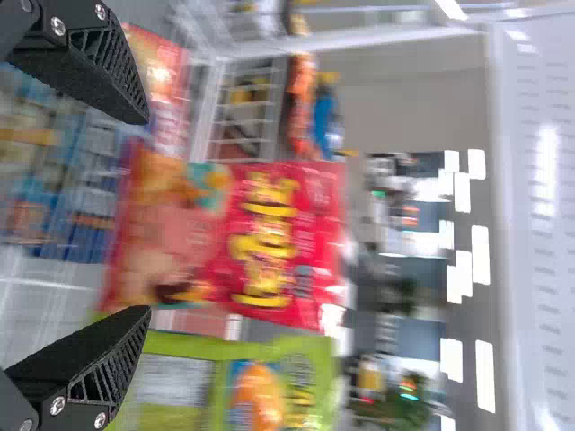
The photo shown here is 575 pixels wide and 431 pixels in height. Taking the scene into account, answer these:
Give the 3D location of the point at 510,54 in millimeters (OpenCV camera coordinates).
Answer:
(229, -167, 366)

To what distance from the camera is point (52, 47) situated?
0.299ft

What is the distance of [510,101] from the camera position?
0.35 m

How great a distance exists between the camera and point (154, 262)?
0.29 m

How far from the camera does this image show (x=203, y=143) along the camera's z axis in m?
0.47

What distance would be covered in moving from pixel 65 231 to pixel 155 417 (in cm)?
20.8

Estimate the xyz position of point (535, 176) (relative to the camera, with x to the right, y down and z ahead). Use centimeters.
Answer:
(22.5, -3.4, 32.4)

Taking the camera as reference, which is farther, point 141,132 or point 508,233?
point 141,132

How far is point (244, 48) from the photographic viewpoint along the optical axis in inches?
18.93

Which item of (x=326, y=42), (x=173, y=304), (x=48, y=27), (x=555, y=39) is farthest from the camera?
(x=326, y=42)

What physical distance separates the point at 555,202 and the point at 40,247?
489 mm

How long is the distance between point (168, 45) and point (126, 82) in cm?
35.6

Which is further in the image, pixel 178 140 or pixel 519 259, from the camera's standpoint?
pixel 178 140

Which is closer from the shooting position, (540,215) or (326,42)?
(540,215)

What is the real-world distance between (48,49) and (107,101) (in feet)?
0.10

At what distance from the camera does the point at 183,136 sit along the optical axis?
1.444 ft

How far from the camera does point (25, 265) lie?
1.129 feet

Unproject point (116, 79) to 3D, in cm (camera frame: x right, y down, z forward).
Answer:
(-5.6, -4.3, 11.3)

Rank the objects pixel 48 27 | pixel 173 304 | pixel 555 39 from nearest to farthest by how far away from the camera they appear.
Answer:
pixel 48 27
pixel 173 304
pixel 555 39

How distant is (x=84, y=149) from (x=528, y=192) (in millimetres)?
438

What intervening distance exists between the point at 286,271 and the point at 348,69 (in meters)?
1.80

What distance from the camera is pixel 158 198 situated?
30.5cm

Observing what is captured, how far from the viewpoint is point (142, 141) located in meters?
0.39
